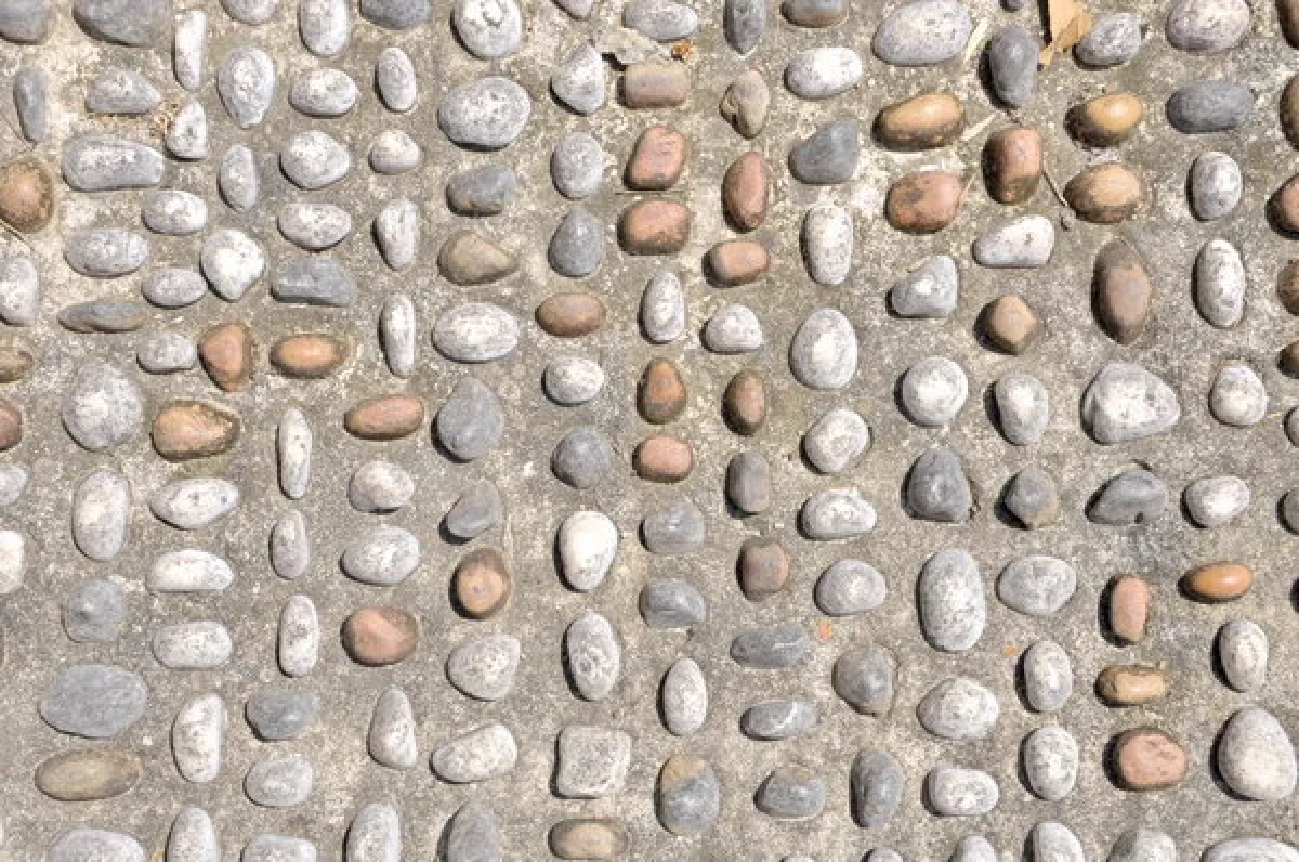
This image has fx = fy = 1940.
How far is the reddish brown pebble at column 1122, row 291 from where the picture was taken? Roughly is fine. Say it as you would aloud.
Ninety-nine centimetres.
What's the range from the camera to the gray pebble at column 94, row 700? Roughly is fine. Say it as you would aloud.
One hundred one centimetres.
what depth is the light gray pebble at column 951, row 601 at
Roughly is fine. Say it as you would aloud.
One hundred centimetres.
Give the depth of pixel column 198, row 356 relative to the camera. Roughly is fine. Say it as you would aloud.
One hundred centimetres.
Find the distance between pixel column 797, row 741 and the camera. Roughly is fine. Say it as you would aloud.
One hundred one centimetres.
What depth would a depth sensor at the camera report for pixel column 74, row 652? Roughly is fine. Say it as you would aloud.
One hundred one centimetres.
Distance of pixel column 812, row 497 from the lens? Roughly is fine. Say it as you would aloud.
One hundred one centimetres.
